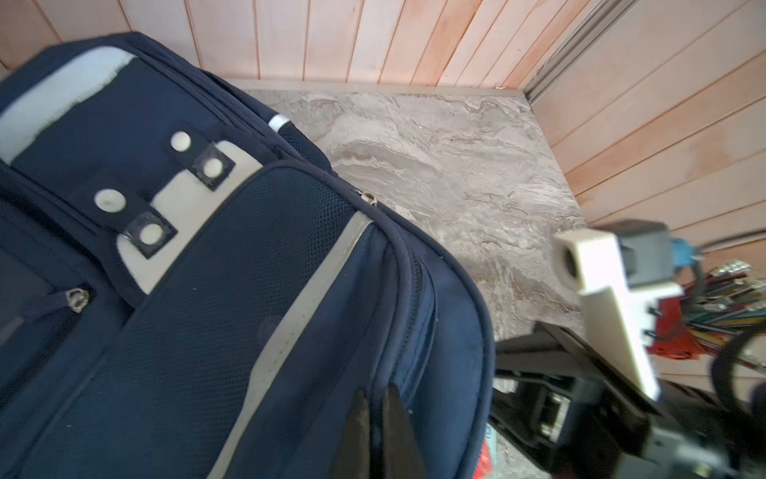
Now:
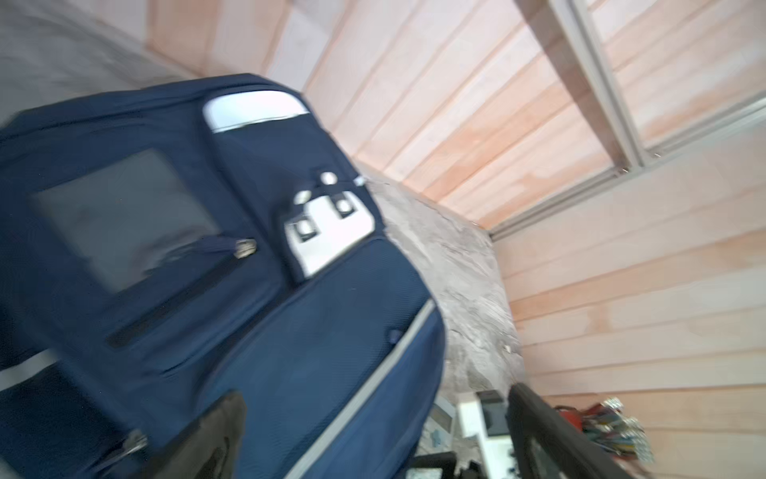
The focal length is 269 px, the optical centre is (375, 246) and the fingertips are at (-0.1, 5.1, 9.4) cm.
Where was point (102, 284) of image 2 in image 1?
out of view
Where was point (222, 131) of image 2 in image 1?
[12, 161]
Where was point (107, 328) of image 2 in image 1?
out of view
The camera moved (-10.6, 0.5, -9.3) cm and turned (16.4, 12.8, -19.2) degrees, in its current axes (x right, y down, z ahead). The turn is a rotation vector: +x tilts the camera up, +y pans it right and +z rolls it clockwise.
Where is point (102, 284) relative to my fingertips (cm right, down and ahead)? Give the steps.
Same point in image 1: out of view, so can't triangulate
Depth by eye ≈ 18.1 cm
Right of the camera ≈ -18.4 cm
Down from the camera ≈ 2.4 cm
From the fingertips = (right, down, depth) − fingertips = (-18.4, 2.4, 18.1) − (-0.1, 5.1, 9.4) = (-18.3, -2.7, 8.7) cm
Between the fingers? no
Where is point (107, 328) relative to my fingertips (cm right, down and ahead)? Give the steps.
Same point in image 1: out of view, so can't triangulate
Depth by eye ≈ 17.5 cm
Right of the camera ≈ -17.5 cm
Down from the camera ≈ 5.0 cm
From the fingertips = (right, down, depth) − fingertips = (-17.5, 5.0, 17.5) − (-0.1, 5.1, 9.4) = (-17.4, -0.1, 8.1) cm
Between the fingers? no
